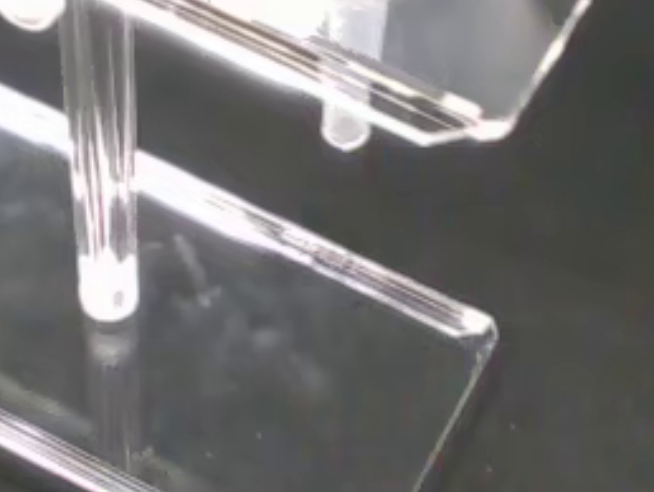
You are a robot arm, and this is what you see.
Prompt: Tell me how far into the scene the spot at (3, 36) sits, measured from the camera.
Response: ~47.9 cm

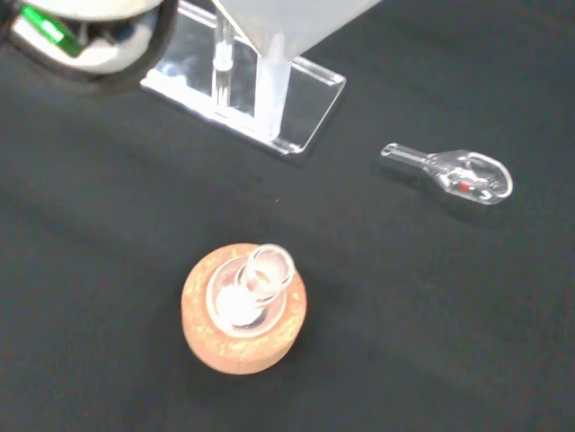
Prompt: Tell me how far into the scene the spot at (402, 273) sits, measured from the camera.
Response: ~40.5 cm

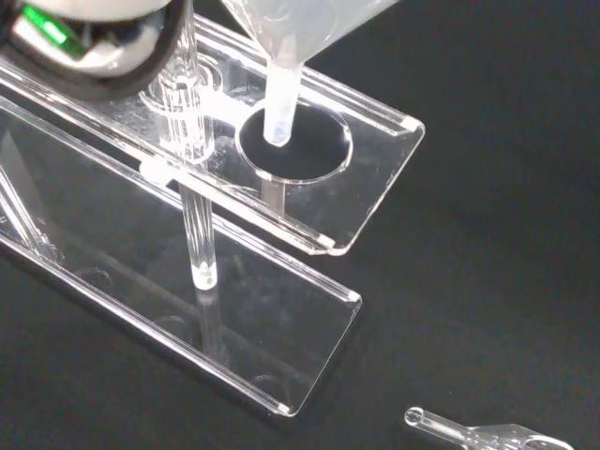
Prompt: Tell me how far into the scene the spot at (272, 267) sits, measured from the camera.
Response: ~40.4 cm

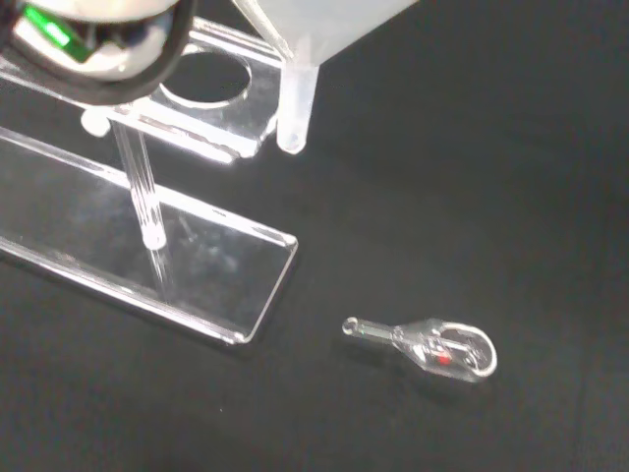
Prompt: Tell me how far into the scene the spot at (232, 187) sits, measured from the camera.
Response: ~49.8 cm

